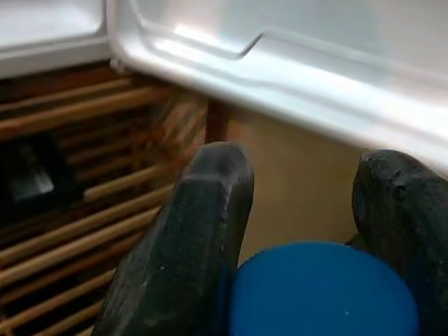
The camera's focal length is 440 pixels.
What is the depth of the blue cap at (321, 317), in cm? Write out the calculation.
Physical span ≈ 2.7 cm
Edges: (230, 317), (417, 317)
Span in the image = 417 - 230 = 187 px
Distance = focal length × physical span / span in the image = 440 × 2.7 / 187 = 6.4 cm
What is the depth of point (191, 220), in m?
0.067
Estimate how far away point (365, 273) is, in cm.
6.9
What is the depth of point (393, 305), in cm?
6.4
